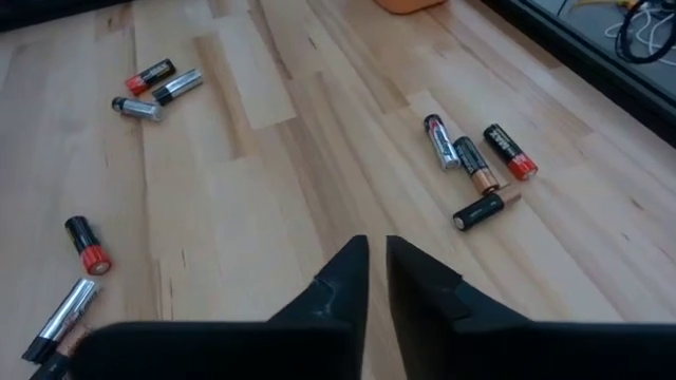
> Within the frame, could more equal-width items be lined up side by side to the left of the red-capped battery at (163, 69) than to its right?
no
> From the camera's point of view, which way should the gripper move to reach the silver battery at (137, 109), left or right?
left
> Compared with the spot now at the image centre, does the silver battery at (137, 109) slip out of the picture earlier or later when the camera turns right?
earlier
